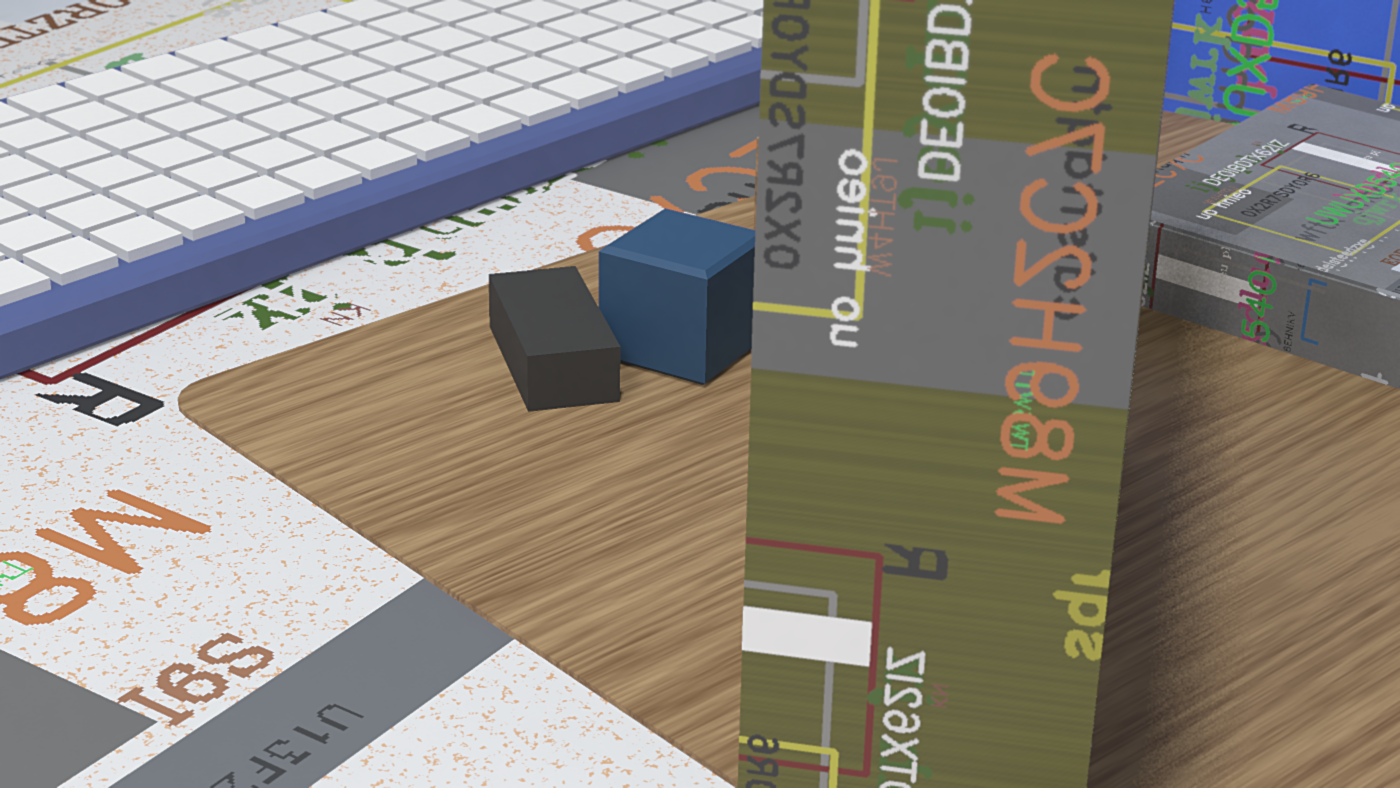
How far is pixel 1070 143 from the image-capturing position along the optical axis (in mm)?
348

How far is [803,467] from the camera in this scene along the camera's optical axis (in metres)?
0.379

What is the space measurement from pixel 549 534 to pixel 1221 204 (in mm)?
208

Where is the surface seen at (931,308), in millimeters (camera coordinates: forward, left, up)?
(363, -34, 13)

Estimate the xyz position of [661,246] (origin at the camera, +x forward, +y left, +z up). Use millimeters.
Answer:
(573, 9, 34)

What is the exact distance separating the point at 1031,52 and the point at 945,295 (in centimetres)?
3.9

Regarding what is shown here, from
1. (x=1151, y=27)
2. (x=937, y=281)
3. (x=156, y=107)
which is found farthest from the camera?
(x=156, y=107)

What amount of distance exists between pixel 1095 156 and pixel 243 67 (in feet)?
1.370

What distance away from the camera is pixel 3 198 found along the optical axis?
0.633 meters

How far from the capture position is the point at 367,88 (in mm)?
702

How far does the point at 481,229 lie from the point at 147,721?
0.766ft

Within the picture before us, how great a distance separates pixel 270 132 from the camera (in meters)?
0.674

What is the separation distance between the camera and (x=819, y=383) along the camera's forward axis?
1.222 feet

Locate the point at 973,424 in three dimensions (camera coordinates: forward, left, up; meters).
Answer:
(0.370, -0.041, -0.005)

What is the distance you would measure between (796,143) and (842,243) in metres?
0.017

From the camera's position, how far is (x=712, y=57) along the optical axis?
737 millimetres

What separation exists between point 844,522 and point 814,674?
2.9 cm

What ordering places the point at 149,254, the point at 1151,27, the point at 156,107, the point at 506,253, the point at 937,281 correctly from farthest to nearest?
1. the point at 156,107
2. the point at 506,253
3. the point at 149,254
4. the point at 937,281
5. the point at 1151,27

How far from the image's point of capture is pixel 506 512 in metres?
0.520

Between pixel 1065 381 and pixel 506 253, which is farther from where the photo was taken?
pixel 506 253

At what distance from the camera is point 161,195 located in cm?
63.0

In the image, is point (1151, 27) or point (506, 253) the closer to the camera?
point (1151, 27)

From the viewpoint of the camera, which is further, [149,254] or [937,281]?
[149,254]
